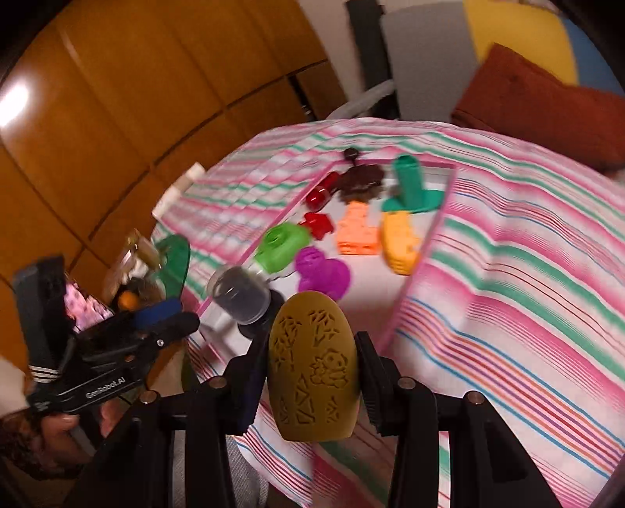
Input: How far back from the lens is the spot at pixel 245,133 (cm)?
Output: 91.0 cm
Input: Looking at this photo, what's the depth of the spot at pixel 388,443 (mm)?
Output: 132 mm
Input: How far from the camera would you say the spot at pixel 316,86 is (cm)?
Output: 102.1 cm
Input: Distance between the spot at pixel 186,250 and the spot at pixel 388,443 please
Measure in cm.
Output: 45.7 cm
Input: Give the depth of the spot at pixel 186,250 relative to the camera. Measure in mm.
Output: 433 mm
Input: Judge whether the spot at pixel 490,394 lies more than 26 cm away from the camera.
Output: nope
